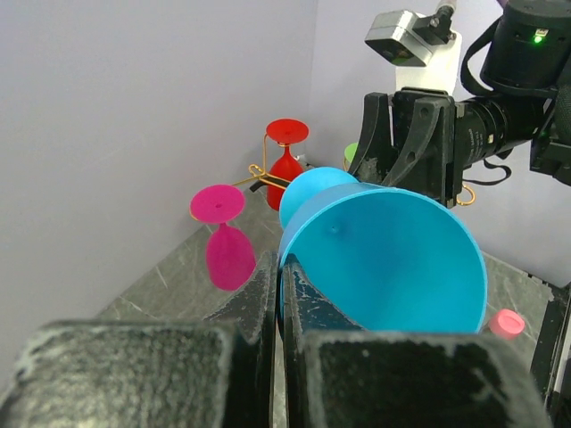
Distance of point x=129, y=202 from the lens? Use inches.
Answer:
roughly 24.0in
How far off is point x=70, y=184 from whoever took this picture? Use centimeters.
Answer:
roughly 50.5cm
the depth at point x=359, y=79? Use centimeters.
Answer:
roughly 77.8cm
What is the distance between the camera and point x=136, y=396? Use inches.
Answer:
roughly 1.2in
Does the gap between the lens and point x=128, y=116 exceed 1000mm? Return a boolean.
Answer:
false
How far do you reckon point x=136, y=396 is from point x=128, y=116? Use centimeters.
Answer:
roughly 57.0cm
